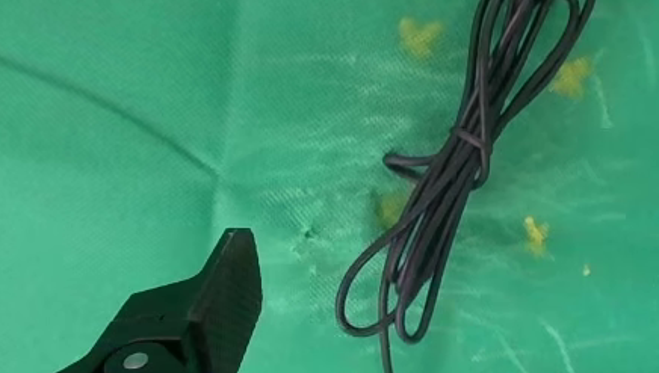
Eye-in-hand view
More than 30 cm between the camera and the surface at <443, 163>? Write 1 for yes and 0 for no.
0
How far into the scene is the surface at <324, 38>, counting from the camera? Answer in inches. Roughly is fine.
8 in.
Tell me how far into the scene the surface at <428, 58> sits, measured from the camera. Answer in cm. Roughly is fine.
22 cm.
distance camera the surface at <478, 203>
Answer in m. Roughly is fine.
0.23 m.
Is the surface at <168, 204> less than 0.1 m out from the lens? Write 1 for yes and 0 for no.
0
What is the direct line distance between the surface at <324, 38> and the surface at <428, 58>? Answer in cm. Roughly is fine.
3 cm.
